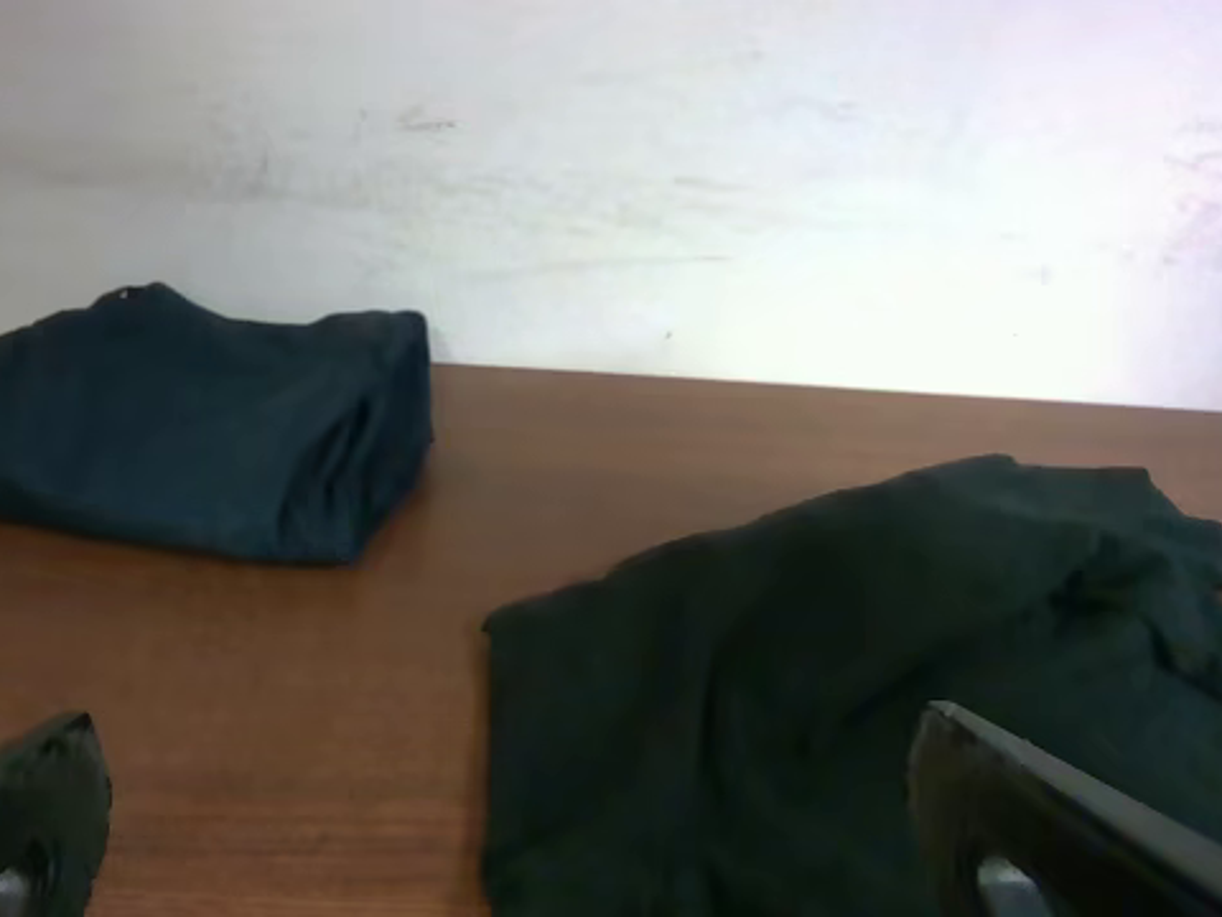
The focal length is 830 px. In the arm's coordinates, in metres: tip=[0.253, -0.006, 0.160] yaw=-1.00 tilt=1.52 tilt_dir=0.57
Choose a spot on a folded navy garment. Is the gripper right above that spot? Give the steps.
Folded navy garment: pixel (156, 419)
Going straight down, the gripper lands: below the image
Offset right in the image ≈ -0.177 m
Offset up in the image ≈ 0.312 m
Image right, in the arm's axes = (cos(yaw), sin(yaw)) = (cos(-1.00), sin(-1.00)) = (0.540, -0.841)
Image up, in the arm's axes = (-sin(yaw), cos(yaw)) = (0.841, 0.540)
Move = offset right × image right + offset up × image up = -0.177 × (0.540, -0.841) + 0.312 × (0.841, 0.540) = (0.167, 0.317) m
Goal = tip + move = (0.253, -0.006) + (0.167, 0.317) = (0.420, 0.311) m
Length of the move = √(0.167² + 0.317²) = 0.358 m
Lined up (within 0.02 m)? 0.358 ≥ 0.02, so no
